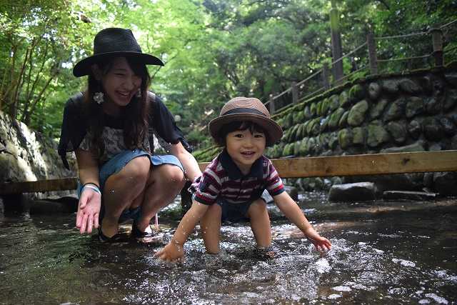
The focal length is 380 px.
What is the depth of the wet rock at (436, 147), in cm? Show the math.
Opposite edges: (428, 147), (442, 146)
Real span: about 22.2 cm
Apparent span = sqrt((442 - 428)^2 + (147 - 146)^2) = 14 px
Depth = focal length * real span / apparent span = 380 * 22.2 / 14 = 602.6 cm
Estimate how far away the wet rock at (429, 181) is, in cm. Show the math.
Opposite edges: (429, 172), (427, 188)
Real span: about 24.1 cm
Apparent span = sqrt((429 - 427)^2 + (188 - 172)^2) = 16 px
Depth = focal length * real span / apparent span = 380 * 24.1 / 16 = 572.4 cm
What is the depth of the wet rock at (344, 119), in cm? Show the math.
Opposite edges: (348, 110), (339, 126)
Real span: about 37.9 cm
Apparent span = sqrt((348 - 339)^2 + (126 - 110)^2) = 18 px
Depth = focal length * real span / apparent span = 380 * 37.9 / 18 = 800.1 cm
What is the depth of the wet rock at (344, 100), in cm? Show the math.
Opposite edges: (344, 90), (343, 106)
Real span: about 32.8 cm
Apparent span = sqrt((344 - 343)^2 + (106 - 90)^2) = 16 px
Depth = focal length * real span / apparent span = 380 * 32.8 / 16 = 779.0 cm
